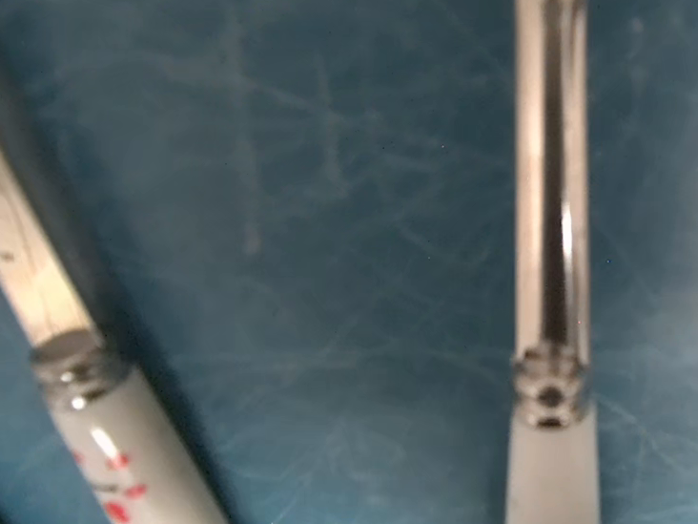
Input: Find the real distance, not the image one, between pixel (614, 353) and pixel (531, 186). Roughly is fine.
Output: Roughly 1 inch.
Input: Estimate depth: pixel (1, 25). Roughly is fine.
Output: Roughly 3 inches.
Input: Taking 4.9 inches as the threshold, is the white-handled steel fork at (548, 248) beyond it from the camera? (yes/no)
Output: No.
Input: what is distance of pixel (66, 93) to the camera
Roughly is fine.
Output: Roughly 3 inches.
